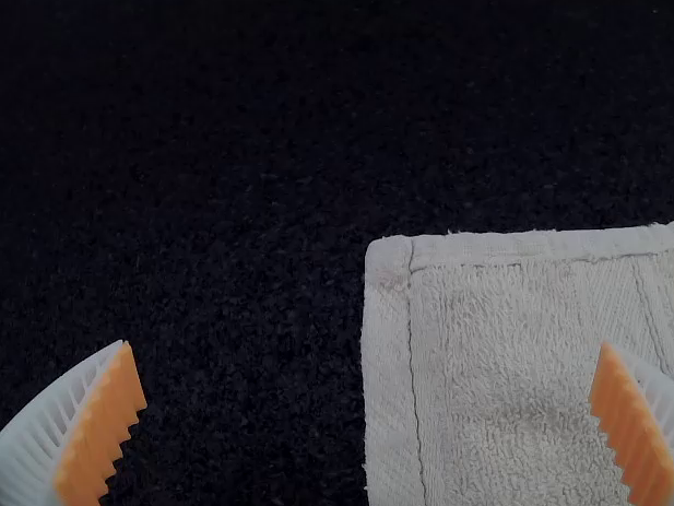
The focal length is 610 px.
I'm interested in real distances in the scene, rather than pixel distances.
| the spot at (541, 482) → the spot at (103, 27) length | 26cm |
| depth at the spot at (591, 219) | 17cm |
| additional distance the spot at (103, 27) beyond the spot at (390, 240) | 8cm |
